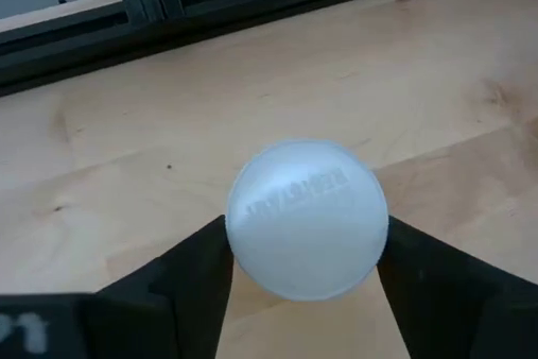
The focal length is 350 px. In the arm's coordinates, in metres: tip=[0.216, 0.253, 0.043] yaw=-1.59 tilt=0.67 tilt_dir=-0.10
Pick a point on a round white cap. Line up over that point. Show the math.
Round white cap: at (306, 216)
Where the gripper would land: (308, 231)
Error right in the picture ~ -0.004 m
Error up in the picture ~ 0.001 m
Picture right, in the arm's axes = (cos(yaw), sin(yaw)) = (cos(-1.59), sin(-1.59)) = (-0.019, -1.000)
Picture up, in the arm's axes = (-sin(yaw), cos(yaw)) = (1.000, -0.019)
Move = error right * picture right + error up * picture up = -0.004 * (-0.019, -1.000) + 0.001 * (1.000, -0.019) = (0.001, 0.004) m
Goal = tip + move = (0.216, 0.253) + (0.001, 0.004) = (0.217, 0.257) m
Distance to move = sqrt(0.001**2 + 0.004**2) = 0.004 m
Lined up to begin with (within 0.02 m)? 0.004 < 0.02, so yes
